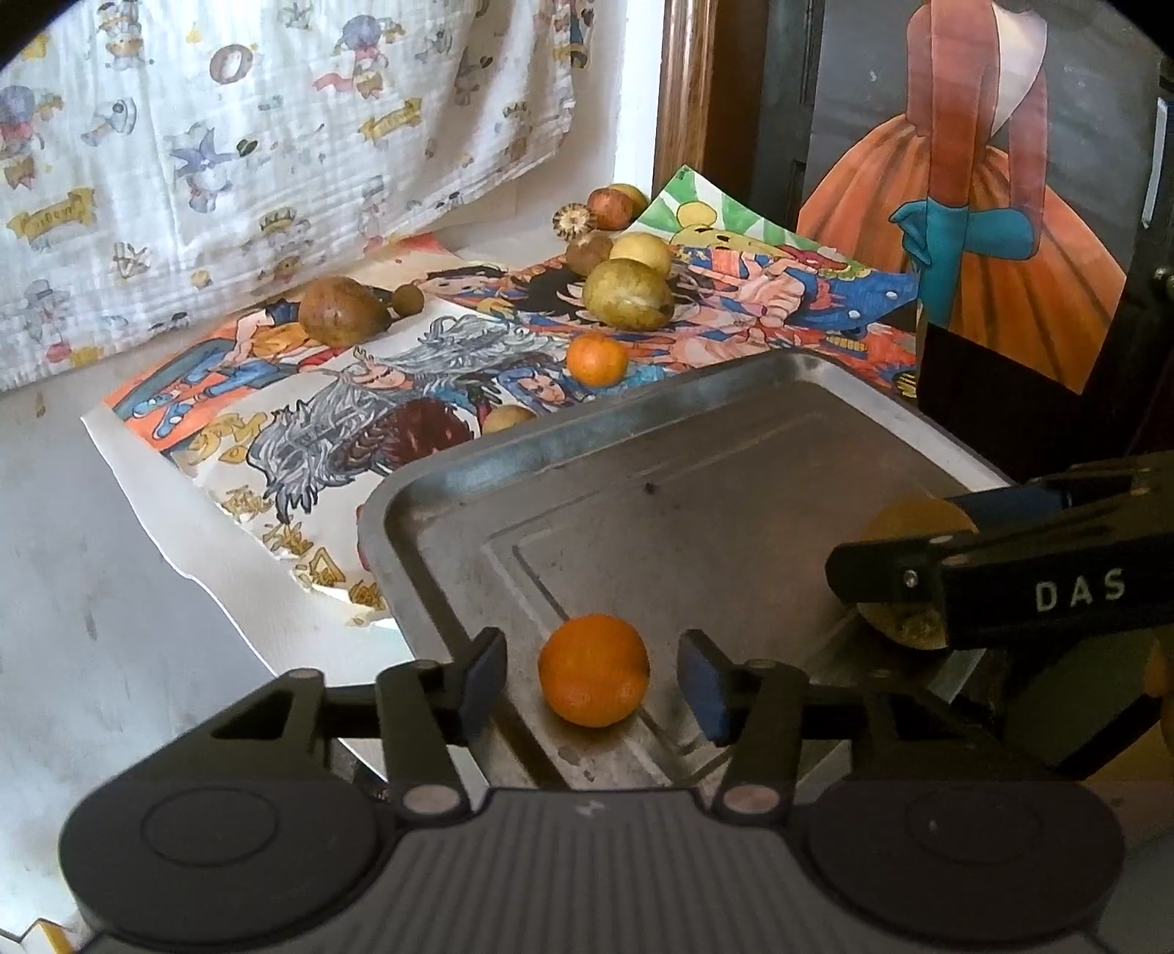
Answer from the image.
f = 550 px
Prompt: Is it untrue that the brown fruit at pixel (340,312) is not left of the small round orange at pixel (593,664)?
Response: yes

Prompt: On the horizontal interval spanning the centers of the small round orange at pixel (593,664) and the brown fruit at pixel (340,312), which end, left or right, is the brown fruit at pixel (340,312) at?
Response: left

Prompt: If someone denied that the brown fruit at pixel (340,312) is farther from the camera than the small round orange at pixel (593,664), would they be right or wrong?
Response: wrong

Prompt: In the OpenGL convention, where the camera looks down the negative z axis, which object has a z value nearer to zero, the brown fruit at pixel (340,312) or the small round orange at pixel (593,664)?
Response: the small round orange

